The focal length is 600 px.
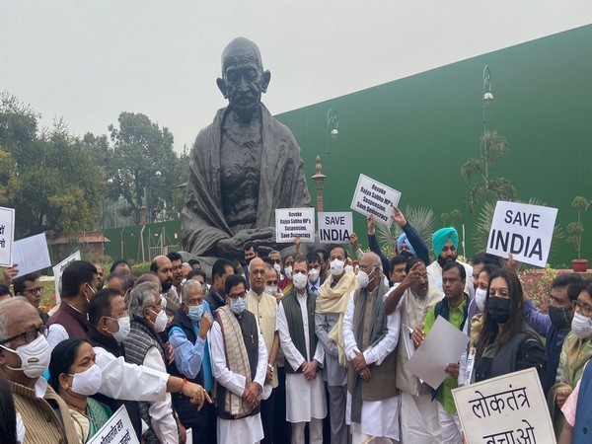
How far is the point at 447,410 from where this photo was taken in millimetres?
4426

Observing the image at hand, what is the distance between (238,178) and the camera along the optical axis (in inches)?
401

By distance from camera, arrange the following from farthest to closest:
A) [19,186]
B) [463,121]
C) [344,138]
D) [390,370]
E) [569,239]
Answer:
1. [19,186]
2. [344,138]
3. [463,121]
4. [569,239]
5. [390,370]

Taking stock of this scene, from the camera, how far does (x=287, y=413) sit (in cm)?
559

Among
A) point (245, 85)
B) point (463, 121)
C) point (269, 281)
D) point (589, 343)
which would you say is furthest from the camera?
point (463, 121)

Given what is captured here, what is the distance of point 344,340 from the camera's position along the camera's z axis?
16.8ft

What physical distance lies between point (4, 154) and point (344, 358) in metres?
29.8

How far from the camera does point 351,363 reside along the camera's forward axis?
5.01 metres

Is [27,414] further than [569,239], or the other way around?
[569,239]

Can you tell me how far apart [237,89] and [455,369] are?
700 cm

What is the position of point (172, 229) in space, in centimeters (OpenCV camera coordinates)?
(-651, 39, 3175)

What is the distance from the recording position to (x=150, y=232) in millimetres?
33125

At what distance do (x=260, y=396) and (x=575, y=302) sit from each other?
261 centimetres

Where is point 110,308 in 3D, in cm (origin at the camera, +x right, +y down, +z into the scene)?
(-104, 48, 338)

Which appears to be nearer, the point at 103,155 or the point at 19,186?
the point at 19,186

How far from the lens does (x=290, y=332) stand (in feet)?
18.5

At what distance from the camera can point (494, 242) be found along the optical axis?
5188 millimetres

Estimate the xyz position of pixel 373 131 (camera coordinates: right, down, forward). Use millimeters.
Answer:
(2709, -3158, 21109)

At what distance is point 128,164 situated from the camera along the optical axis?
49.8m

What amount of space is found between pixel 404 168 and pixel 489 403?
1738 cm

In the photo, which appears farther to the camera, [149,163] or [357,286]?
[149,163]

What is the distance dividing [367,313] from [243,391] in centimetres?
121

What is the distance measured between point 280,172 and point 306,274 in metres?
4.52
